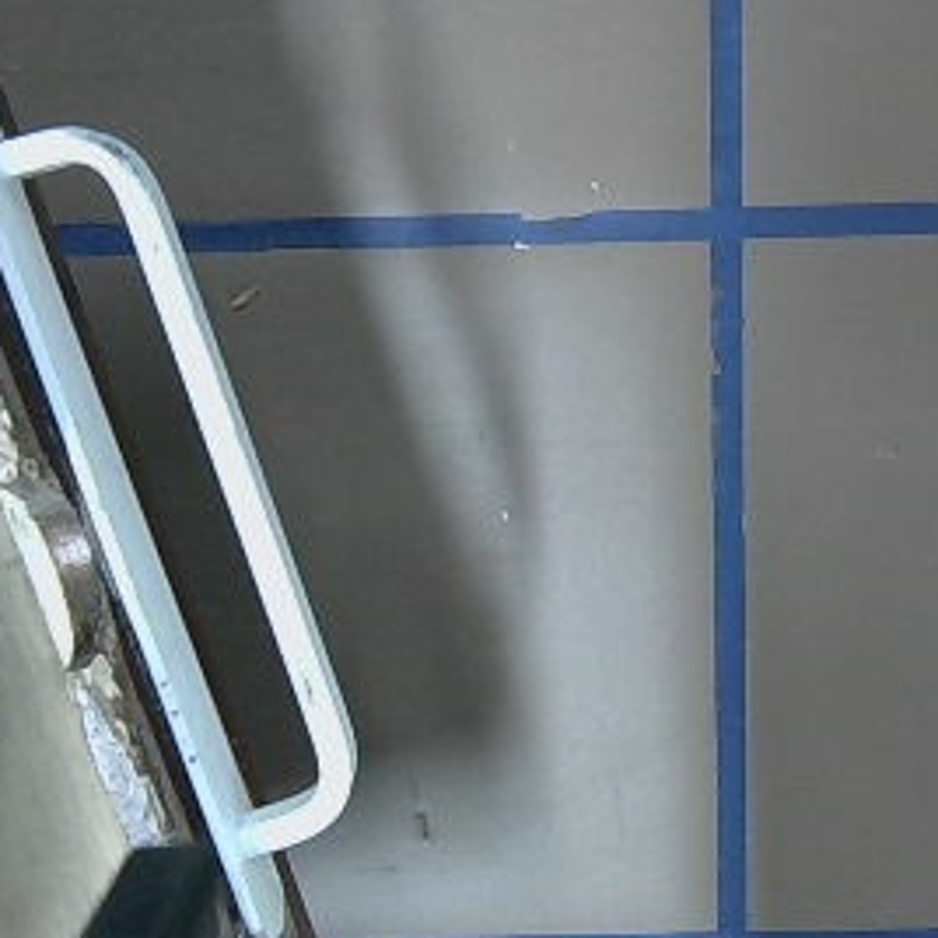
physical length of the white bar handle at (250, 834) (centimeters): 17
